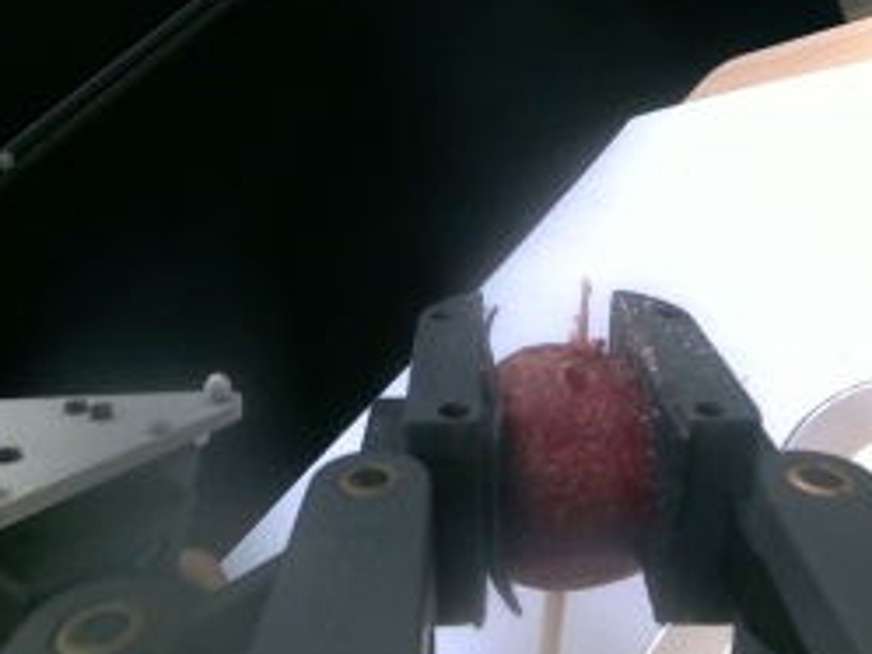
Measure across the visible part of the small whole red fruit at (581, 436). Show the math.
Actual size ≈ 1.6 cm
Endpoints: (504, 440), (644, 434)
Apparent size = √((644 − 504)² + (440 − 434)²) = 140 px
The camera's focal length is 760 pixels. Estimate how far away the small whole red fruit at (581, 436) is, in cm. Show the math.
Depth = focal length × actual size / apparent size = 760 × 1.6 / 140 = 8.7 cm
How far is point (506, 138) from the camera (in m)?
1.389
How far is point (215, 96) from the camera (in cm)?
116.8
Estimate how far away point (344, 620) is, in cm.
5.4
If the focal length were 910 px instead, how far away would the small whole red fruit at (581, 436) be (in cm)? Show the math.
Depth = focal length × actual size / apparent size = 910 × 1.6 / 140 = 10.4 cm
